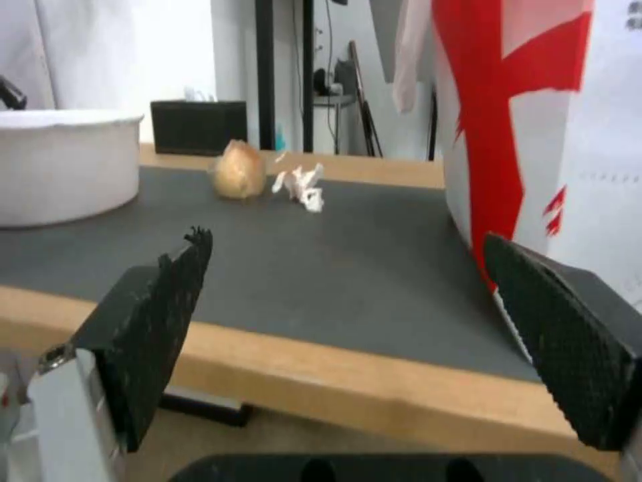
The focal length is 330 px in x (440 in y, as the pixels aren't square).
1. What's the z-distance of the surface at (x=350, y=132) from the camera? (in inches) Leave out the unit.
97.1
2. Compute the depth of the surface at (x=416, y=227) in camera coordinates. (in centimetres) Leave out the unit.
42.9
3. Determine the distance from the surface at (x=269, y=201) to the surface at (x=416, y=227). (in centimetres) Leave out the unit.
22.4
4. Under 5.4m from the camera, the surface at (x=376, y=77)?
Yes.
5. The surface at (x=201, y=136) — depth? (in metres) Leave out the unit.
0.777
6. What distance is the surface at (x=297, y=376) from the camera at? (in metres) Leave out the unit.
0.233
